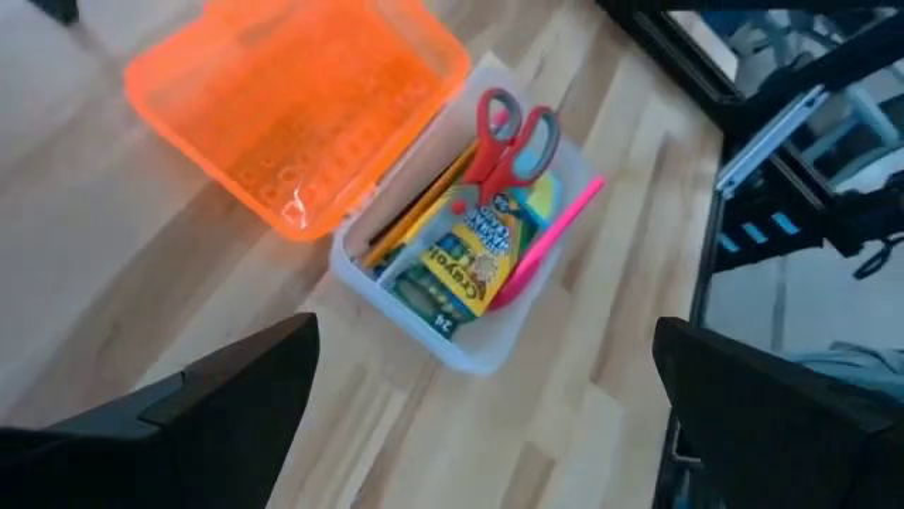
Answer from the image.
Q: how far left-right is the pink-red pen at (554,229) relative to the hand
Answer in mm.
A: right by 64 millimetres
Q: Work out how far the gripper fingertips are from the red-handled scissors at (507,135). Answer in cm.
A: 26.1 centimetres
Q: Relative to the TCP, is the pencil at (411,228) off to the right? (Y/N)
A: N
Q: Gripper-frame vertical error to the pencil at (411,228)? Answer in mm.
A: down by 31 millimetres
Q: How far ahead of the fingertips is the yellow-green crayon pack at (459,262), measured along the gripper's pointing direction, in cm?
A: 19.1 centimetres
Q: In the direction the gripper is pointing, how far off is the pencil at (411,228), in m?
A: 0.201 metres
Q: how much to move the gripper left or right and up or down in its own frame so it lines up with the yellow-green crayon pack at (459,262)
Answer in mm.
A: left by 8 millimetres, down by 52 millimetres
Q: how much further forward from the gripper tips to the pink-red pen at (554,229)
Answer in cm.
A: 23.8 centimetres
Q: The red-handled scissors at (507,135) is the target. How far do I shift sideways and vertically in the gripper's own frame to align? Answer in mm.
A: right by 29 millimetres, up by 25 millimetres
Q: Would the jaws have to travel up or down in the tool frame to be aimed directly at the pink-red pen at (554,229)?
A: down
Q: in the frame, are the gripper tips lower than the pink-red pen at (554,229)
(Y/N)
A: Y
